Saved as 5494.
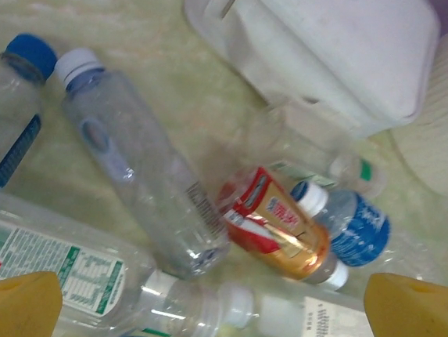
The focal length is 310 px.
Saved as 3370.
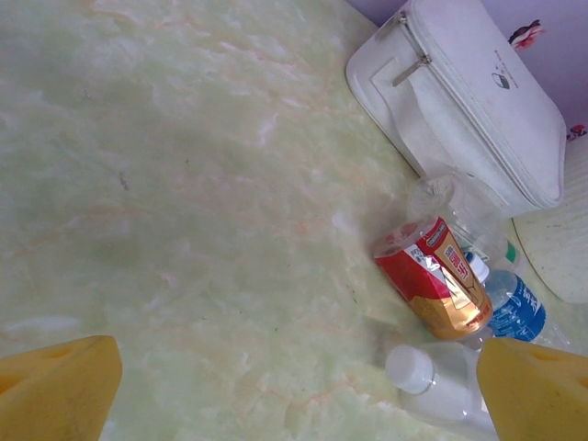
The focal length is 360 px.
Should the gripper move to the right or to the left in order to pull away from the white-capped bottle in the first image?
right
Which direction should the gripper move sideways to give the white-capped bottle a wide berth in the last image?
left
